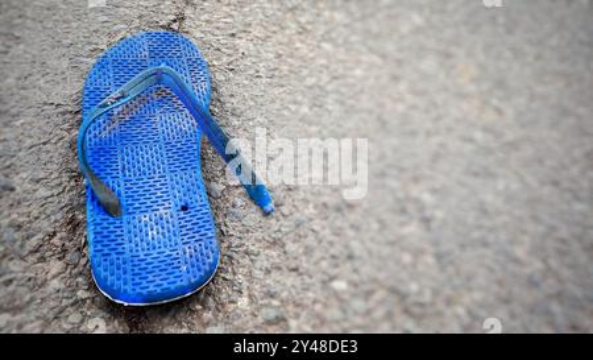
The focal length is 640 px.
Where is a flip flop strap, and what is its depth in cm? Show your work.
Location: (195, 112)
Edge pixels: (90, 112), (266, 189)
Size in pixels = sqrt((266 - 90)^2 + (189 - 112)^2) = 192 px
Real size ≈ 17.3 cm
Depth = focal length * real size / size in pixels = 640 * 17.3 / 192 = 57.7 cm
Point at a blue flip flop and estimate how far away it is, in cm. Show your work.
Location: (152, 169)
Edge pixels: (149, 32), (154, 301)
Size in pixels = sqrt((154 - 149)^2 + (301 - 32)^2) = 269 px
Real size ≈ 23.4 cm
Depth = focal length * real size / size in pixels = 640 * 23.4 / 269 = 55.7 cm
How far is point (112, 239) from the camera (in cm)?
51.1
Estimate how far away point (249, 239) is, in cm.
56.2
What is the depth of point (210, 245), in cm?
52.3
